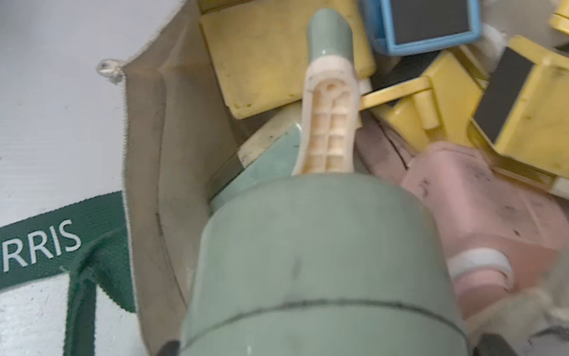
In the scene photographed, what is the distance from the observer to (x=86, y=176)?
1.074 feet

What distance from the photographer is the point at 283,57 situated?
0.229 metres

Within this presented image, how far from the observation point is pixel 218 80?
24.5 centimetres

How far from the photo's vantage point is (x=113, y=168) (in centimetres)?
33.4

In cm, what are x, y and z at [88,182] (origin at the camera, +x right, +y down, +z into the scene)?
(-14.0, 0.1, 32.7)

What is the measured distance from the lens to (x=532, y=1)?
0.239 meters

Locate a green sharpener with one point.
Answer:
[315, 270]

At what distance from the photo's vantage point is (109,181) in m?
0.330

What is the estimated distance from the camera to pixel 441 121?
0.817 feet

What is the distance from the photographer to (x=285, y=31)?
22.7cm

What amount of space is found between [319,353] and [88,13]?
389 millimetres

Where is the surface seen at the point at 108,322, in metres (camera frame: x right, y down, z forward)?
(-0.111, 0.082, 0.301)
